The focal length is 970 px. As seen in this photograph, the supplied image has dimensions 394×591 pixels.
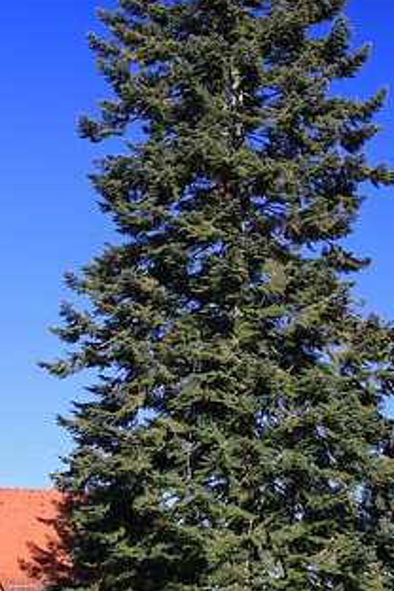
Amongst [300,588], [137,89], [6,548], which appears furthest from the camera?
[6,548]

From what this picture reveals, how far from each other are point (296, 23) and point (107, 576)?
14.4 meters

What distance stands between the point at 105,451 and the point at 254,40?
10.7 meters

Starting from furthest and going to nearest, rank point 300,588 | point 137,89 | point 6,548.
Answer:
1. point 6,548
2. point 137,89
3. point 300,588

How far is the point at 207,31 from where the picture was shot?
25274 mm

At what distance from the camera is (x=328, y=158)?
24.7 metres

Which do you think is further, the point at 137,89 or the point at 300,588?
the point at 137,89

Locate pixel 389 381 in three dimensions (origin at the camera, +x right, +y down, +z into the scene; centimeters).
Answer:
(490, 219, 2488)

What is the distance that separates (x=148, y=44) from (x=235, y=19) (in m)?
2.29

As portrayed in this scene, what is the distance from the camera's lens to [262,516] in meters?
21.4

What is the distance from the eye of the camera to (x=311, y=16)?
82.4 ft

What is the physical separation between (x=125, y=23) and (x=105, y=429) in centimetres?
1098

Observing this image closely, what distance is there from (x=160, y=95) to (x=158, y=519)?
10.5 metres

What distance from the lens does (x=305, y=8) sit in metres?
24.8

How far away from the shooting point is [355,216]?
2459 cm

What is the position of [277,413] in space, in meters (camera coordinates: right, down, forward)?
(1.82, 2.67, 22.04)

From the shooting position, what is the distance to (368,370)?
24.6 m

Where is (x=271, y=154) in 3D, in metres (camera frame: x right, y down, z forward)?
(1.90, -3.59, 24.74)

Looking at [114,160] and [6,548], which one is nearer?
[114,160]

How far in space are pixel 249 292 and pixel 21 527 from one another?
21.1 m

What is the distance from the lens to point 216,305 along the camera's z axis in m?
23.2

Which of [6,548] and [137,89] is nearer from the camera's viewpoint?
[137,89]

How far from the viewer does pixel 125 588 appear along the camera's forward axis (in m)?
23.2
